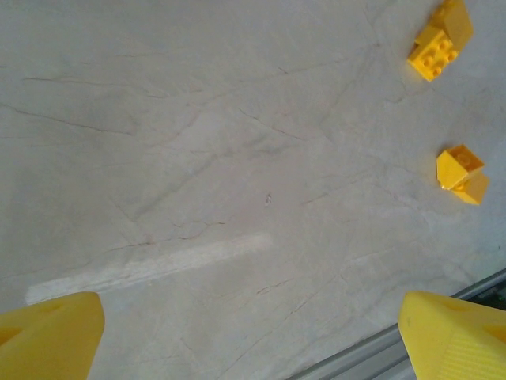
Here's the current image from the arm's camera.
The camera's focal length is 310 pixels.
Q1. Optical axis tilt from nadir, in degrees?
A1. 31 degrees

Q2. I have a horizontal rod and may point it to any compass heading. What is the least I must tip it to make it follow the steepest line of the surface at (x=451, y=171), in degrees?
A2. 89 degrees

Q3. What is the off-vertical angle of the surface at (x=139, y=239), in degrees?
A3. 90 degrees

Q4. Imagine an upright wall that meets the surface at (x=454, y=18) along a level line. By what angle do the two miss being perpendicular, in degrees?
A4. 3 degrees

